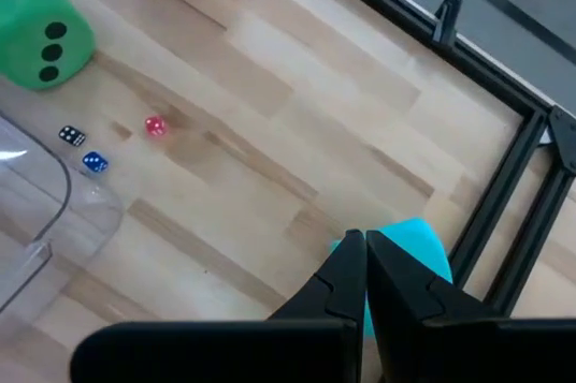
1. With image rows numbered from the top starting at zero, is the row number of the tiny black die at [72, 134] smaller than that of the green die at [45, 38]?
No
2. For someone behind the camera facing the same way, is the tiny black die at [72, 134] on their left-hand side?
Yes
